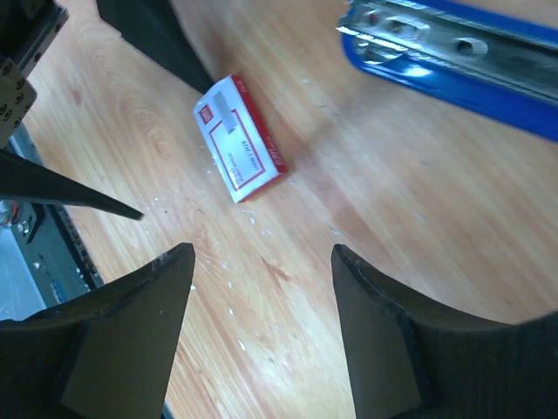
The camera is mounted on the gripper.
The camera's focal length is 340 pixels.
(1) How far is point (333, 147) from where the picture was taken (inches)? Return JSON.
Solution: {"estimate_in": 7.2}
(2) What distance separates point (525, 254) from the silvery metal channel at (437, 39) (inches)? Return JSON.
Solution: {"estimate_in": 3.7}
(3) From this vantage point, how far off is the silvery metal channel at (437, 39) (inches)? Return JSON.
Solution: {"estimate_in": 4.8}
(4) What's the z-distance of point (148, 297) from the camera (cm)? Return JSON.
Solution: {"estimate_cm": 9.7}
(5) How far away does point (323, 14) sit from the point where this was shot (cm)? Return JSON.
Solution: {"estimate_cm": 17.3}
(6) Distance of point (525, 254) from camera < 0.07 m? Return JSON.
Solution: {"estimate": false}
